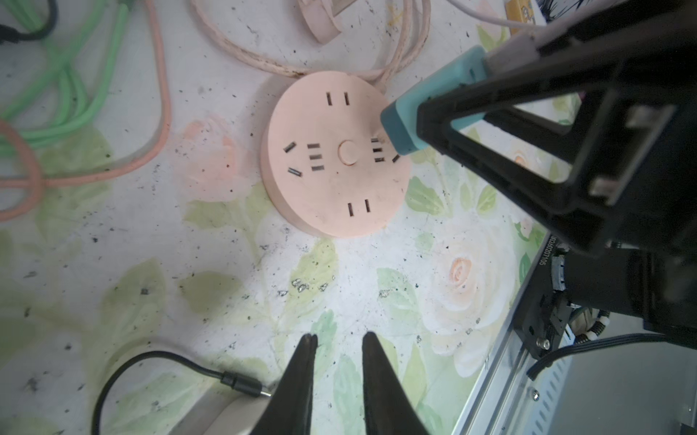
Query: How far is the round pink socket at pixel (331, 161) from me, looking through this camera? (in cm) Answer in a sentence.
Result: The camera sees the round pink socket at pixel (331, 161) at a depth of 15.1 cm.
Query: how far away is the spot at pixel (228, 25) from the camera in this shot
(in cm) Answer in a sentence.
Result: The depth of the spot at pixel (228, 25) is 15.9 cm.
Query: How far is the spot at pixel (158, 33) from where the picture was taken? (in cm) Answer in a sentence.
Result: Seen from the camera, the spot at pixel (158, 33) lies at a depth of 14.0 cm.
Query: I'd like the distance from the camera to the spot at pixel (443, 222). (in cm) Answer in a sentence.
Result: The camera sees the spot at pixel (443, 222) at a depth of 22.6 cm.
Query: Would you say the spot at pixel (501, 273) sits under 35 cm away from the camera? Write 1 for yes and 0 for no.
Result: 1
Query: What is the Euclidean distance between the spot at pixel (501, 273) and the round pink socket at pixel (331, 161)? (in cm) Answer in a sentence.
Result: From the spot at pixel (501, 273) to the round pink socket at pixel (331, 161) it is 22.3 cm.
